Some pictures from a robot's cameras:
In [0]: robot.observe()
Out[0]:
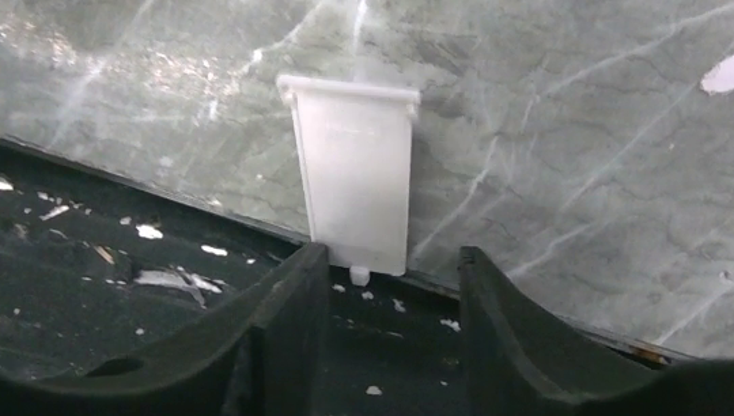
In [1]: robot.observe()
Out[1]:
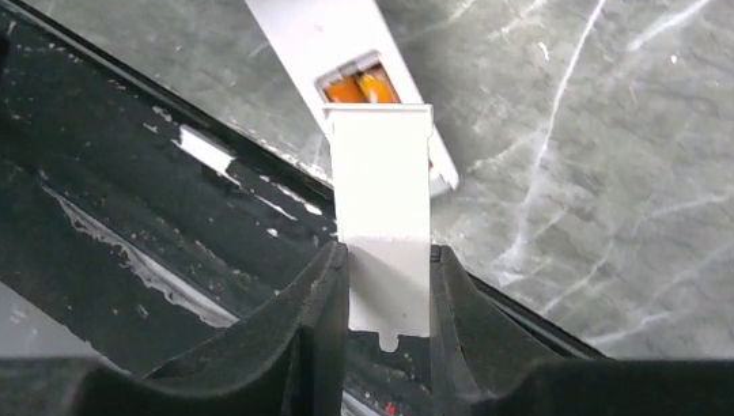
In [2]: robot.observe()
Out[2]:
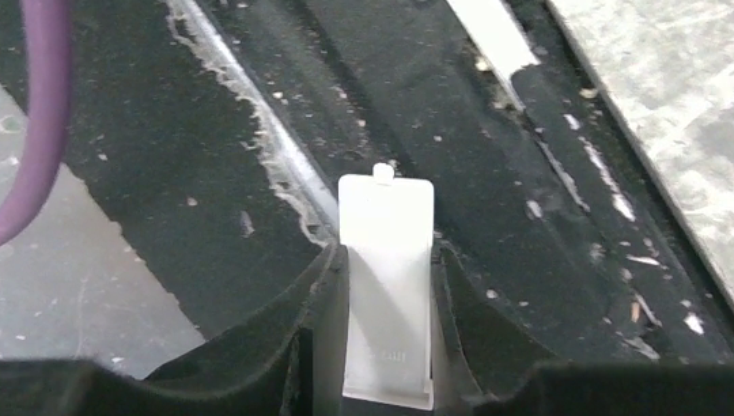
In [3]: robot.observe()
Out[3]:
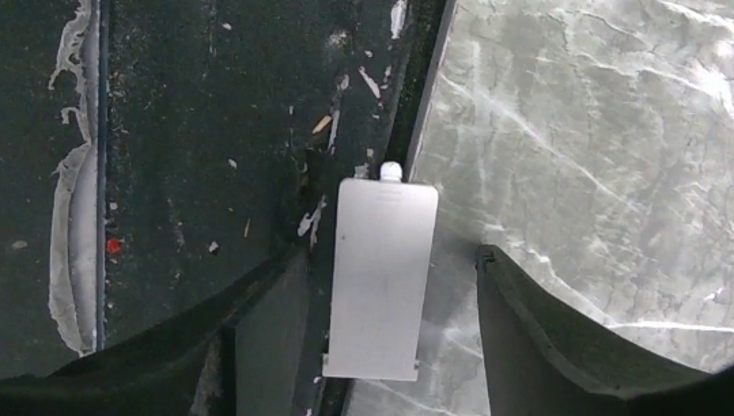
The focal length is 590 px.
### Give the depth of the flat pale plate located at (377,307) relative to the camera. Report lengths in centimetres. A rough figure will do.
Approximately 16 cm

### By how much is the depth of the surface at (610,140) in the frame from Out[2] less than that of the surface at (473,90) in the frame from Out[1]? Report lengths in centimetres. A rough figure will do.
9 cm

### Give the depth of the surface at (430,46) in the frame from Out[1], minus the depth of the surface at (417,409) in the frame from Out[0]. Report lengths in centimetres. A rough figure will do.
6 cm

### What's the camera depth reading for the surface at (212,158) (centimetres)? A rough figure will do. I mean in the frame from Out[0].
Approximately 14 cm

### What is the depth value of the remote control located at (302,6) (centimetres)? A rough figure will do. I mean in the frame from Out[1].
Approximately 18 cm

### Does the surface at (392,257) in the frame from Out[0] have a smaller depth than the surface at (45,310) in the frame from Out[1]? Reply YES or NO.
YES

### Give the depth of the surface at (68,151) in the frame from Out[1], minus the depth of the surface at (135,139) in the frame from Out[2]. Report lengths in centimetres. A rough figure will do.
13 cm

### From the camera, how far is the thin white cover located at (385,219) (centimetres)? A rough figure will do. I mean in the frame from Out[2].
Approximately 14 cm

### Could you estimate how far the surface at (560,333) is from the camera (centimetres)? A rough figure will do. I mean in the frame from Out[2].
Approximately 16 cm

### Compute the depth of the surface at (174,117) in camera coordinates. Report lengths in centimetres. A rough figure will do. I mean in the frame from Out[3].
Approximately 14 cm

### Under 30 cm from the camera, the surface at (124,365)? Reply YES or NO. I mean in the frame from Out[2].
YES

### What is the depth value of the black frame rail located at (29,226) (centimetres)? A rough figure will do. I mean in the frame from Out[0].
Approximately 15 cm

